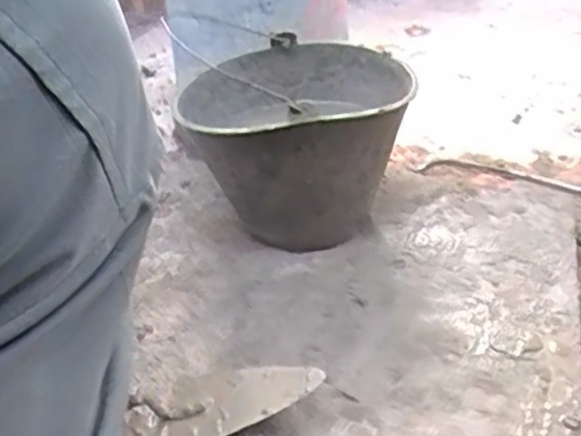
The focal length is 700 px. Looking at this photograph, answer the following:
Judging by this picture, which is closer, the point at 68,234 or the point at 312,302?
the point at 68,234

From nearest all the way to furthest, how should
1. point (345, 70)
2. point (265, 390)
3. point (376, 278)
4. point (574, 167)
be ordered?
point (265, 390) < point (376, 278) < point (345, 70) < point (574, 167)

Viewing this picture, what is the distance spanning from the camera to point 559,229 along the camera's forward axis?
0.84 m

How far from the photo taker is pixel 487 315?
740 mm

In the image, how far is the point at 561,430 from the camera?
619mm

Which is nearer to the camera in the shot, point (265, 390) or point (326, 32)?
point (265, 390)

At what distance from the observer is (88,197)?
0.23 metres

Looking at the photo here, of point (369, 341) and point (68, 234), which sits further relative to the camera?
point (369, 341)

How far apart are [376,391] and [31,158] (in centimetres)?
53.1

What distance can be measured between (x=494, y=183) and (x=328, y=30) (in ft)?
1.06

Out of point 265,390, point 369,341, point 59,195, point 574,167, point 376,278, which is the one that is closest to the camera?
point 59,195

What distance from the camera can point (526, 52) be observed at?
1.36 metres

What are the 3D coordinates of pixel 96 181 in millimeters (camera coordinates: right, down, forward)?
(-63, -12, 225)

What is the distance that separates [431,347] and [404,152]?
0.45 metres

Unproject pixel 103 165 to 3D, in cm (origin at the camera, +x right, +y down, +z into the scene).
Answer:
(-6.1, -1.7, 22.5)

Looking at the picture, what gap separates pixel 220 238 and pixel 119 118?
0.66 metres

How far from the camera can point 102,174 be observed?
226 mm

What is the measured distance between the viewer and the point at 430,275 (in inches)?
31.70

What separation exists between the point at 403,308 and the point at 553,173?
394mm

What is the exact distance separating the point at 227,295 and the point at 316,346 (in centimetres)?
13.7

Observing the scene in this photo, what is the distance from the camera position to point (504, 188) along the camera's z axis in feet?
3.09

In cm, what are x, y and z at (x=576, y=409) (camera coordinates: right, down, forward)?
(25.9, 17.4, 63.5)

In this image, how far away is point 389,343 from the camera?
0.72 m
